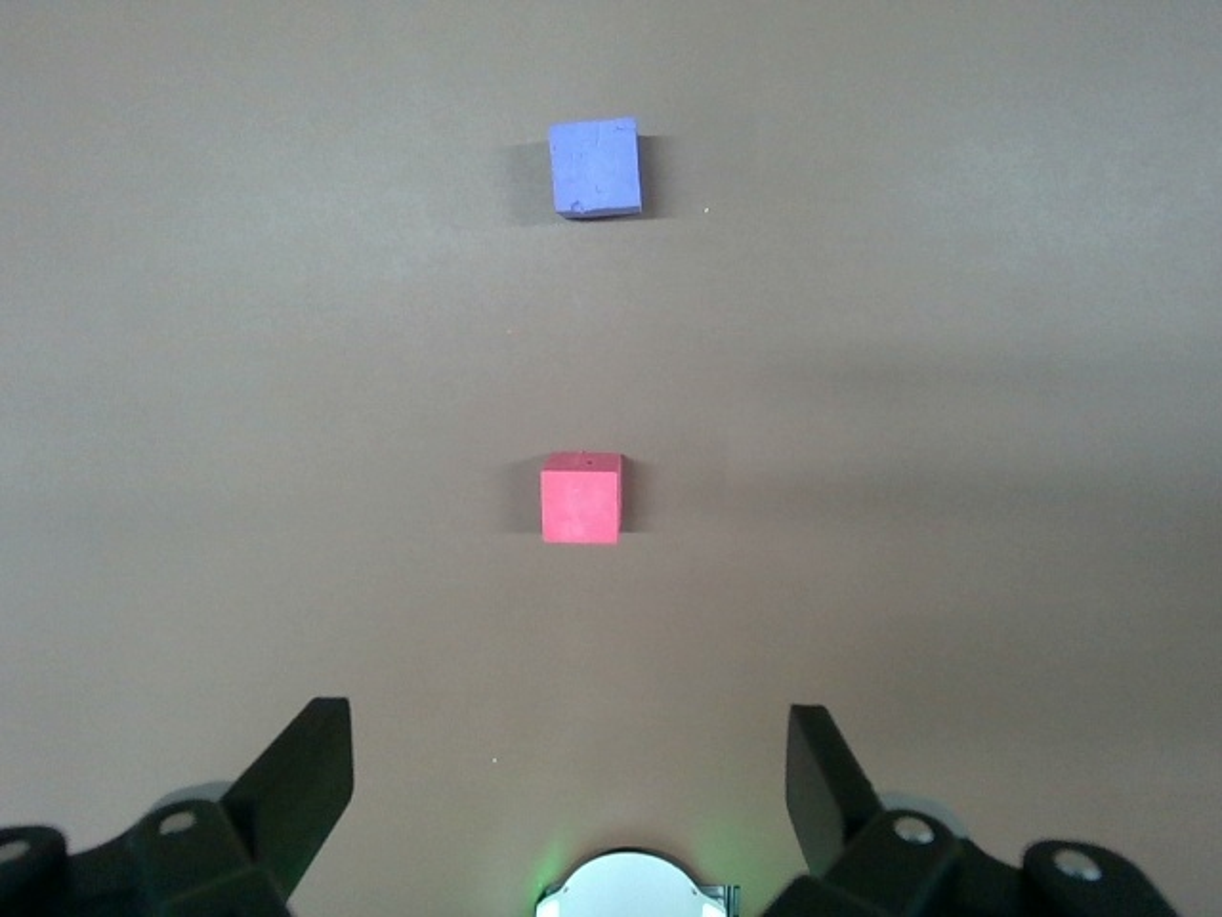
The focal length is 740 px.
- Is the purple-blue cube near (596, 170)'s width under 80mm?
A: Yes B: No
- A
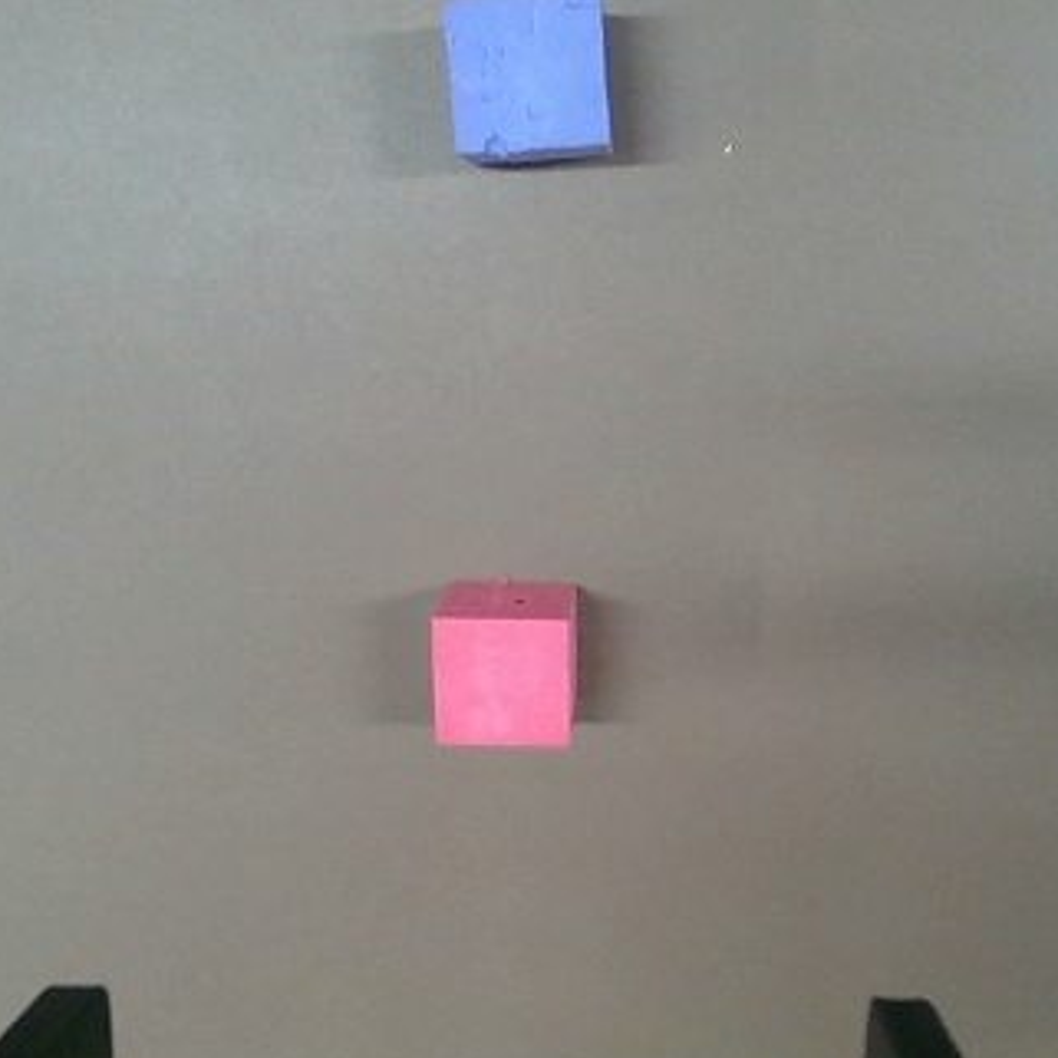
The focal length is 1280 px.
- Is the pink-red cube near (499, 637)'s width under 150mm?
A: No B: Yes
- B
